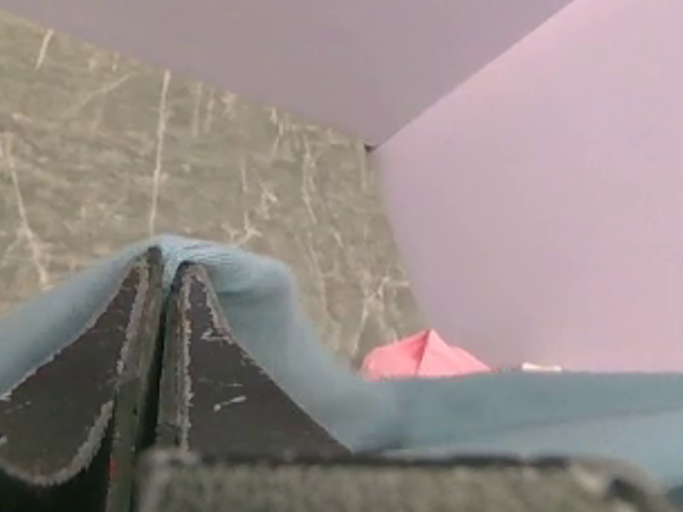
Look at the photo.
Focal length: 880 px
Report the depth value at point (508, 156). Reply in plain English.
From the look of it, point (508, 156) is 107 centimetres from the camera.

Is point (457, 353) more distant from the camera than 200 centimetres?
No.

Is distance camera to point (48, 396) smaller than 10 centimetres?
Yes.

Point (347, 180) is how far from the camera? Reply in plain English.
From the look of it, point (347, 180) is 111 centimetres from the camera.

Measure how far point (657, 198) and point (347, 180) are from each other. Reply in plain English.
The real-world distance between point (657, 198) and point (347, 180) is approximately 36 centimetres.

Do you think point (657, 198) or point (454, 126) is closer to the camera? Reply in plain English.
Comparing point (657, 198) with point (454, 126), the nearer to the camera is point (657, 198).

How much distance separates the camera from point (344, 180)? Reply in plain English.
From the lens, point (344, 180) is about 111 centimetres away.

